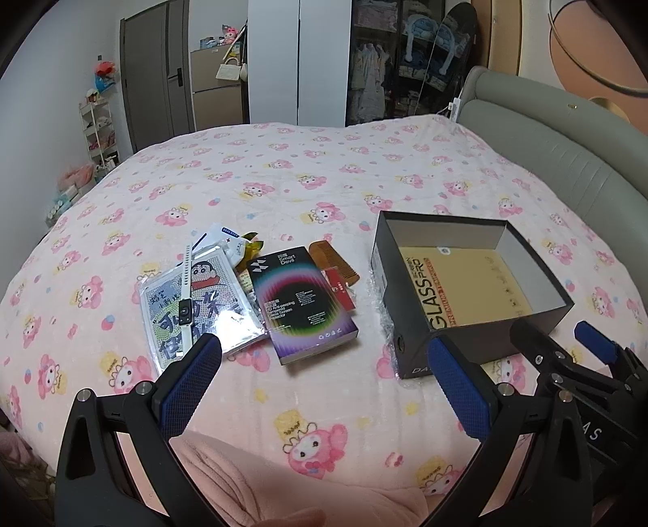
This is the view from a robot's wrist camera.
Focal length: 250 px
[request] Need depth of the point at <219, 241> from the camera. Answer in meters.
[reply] 0.414 m
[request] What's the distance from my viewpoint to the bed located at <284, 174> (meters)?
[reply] 0.692 m
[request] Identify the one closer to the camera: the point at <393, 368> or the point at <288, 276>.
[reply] the point at <393, 368>
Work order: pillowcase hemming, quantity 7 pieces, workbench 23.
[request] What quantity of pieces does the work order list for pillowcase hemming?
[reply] The work order lists 7 pieces.
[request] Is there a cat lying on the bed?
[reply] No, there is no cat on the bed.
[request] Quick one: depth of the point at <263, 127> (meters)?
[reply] 1.065 m
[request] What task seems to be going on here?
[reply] The items on the bed seem to be getting packed into or taken out of an open box.
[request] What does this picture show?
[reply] Black robotic grippers with blue pads reach over a bed with a pink cartoon-patterned sheet, where an open black box, a colourful dark box and several other small items are lying.
